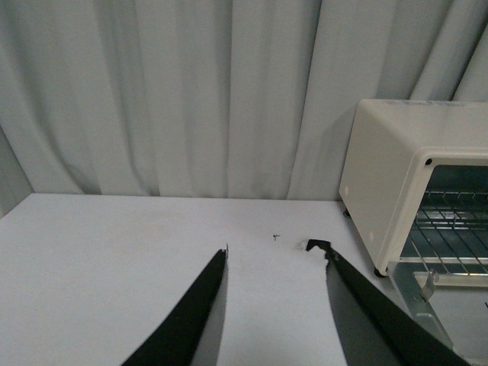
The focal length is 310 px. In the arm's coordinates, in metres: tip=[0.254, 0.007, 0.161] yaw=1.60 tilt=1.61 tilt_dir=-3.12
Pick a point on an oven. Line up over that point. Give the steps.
Oven: at (382, 174)
Spot straight below the gripper: below the image
Error right in the image ≈ 0.182 m
Error up in the image ≈ 0.285 m
Image right, in the arm's axes = (cos(yaw), sin(yaw)) = (cos(1.60), sin(1.60)) = (-0.029, 1.000)
Image up, in the arm's axes = (-sin(yaw), cos(yaw)) = (-1.000, -0.029)
Move = error right × image right + error up × image up = 0.182 × (-0.029, 1.000) + 0.285 × (-1.000, -0.029) = (-0.290, 0.174) m
Goal = tip + move = (0.254, 0.007) + (-0.290, 0.174) = (-0.036, 0.181) m
Length of the move = √((-0.290)² + 0.174²) = 0.338 m
Lined up to begin with (within 0.02 m)? 0.338 ≥ 0.02, so no
